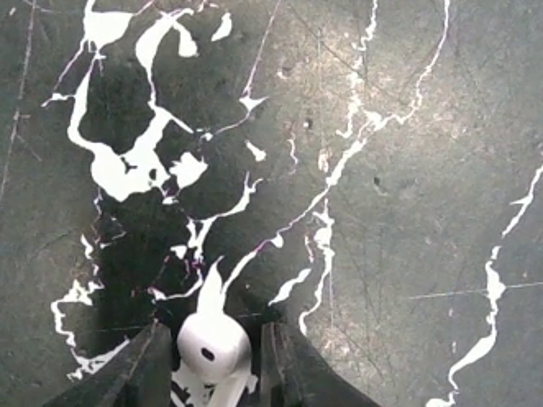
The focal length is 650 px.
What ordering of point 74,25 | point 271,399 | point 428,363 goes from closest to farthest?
point 271,399 → point 74,25 → point 428,363

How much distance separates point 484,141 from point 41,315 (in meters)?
0.11

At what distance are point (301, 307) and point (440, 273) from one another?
1.34 inches

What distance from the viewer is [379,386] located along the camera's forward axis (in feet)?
0.52

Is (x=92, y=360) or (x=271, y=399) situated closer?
(x=271, y=399)

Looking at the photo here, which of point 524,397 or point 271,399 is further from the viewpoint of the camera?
point 524,397

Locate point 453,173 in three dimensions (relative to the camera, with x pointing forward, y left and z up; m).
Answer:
(0.149, -0.041, 0.007)

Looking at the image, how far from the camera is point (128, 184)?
0.14 meters

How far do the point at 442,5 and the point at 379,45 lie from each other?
0.050ft

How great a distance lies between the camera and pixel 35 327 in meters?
0.15

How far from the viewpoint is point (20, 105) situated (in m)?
0.14

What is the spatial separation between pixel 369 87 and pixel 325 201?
1.04 inches

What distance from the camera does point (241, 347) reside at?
0.490 ft

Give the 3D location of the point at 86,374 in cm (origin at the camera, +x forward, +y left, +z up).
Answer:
(15.0, 4.4, -4.1)

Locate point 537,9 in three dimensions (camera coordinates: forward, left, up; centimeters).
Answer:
(14.4, -5.7, 4.1)

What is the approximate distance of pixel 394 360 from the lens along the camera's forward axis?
0.16 m

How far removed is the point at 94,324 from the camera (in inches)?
5.81

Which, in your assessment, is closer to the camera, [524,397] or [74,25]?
[74,25]

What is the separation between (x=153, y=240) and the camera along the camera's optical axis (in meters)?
0.14

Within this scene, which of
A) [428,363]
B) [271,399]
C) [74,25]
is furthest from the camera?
[428,363]

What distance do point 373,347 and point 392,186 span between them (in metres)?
0.04

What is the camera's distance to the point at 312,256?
150 millimetres

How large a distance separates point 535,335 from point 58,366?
0.12 m
